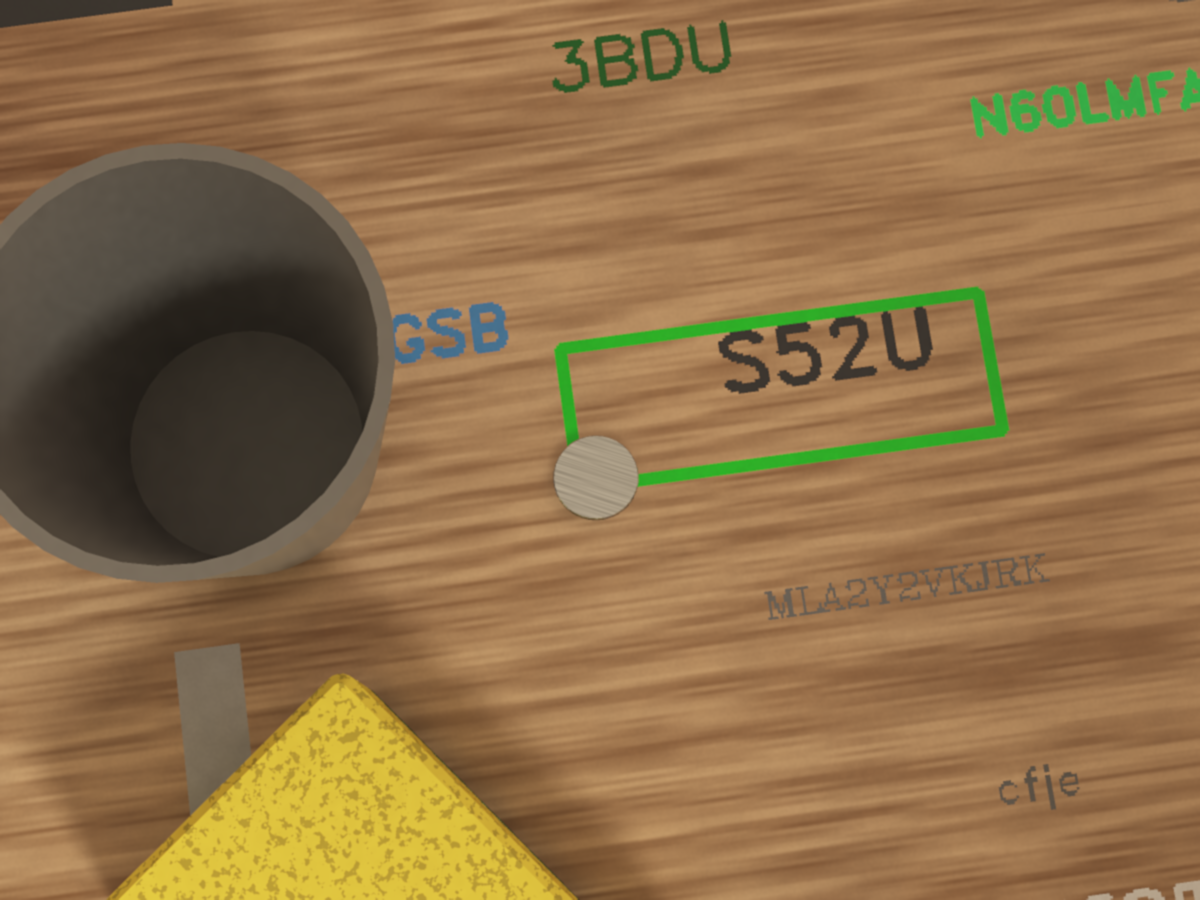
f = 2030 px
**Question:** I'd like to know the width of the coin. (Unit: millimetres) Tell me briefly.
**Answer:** A grasp on the coin requires a jaw opening of about 18 millimeters.

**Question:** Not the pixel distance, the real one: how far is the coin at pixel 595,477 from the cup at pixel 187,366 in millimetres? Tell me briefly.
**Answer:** distance from the coin at pixel 595,477 to the cup at pixel 187,366 is roughly 93 millimeters

